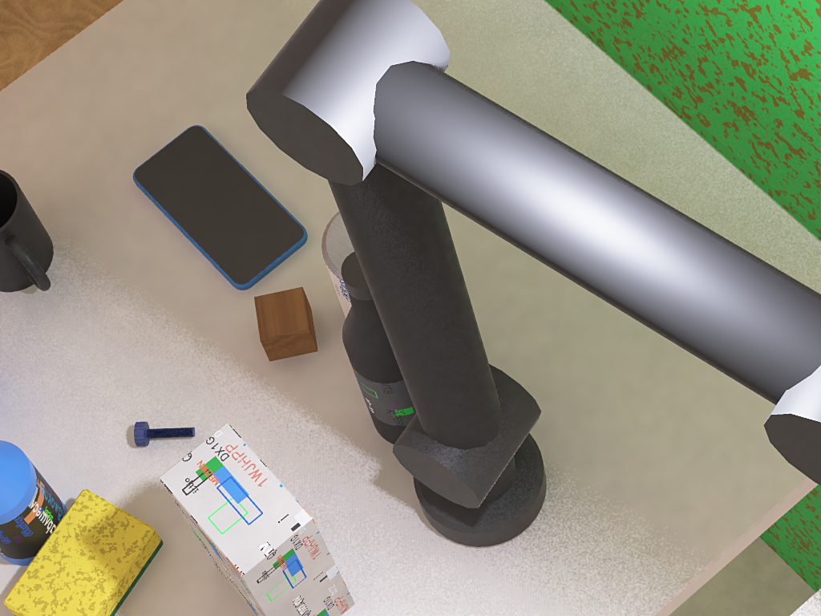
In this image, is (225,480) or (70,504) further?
(70,504)

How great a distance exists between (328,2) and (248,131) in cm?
66.4

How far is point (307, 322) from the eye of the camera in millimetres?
1540

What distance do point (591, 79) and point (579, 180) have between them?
693 millimetres

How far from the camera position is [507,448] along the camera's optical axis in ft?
4.544

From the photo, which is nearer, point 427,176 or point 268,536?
point 427,176

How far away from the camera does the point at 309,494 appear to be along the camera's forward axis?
1.515m

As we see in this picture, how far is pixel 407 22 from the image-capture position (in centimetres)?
100.6

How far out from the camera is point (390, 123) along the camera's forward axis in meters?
0.995

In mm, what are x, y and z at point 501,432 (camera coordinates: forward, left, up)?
(1378, -63, -86)

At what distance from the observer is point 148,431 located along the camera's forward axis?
1.544 meters

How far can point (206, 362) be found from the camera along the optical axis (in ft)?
5.182

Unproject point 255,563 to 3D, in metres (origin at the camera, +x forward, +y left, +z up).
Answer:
(1.308, 0.101, -0.167)

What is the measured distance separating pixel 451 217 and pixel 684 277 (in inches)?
26.23

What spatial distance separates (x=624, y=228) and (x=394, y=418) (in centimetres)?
53.9

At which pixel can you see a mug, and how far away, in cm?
(22,241), 158.6 cm

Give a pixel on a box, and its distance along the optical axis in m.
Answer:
(256,530), 1.318 m

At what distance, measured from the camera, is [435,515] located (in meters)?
1.457

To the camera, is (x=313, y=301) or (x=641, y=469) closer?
(x=641, y=469)
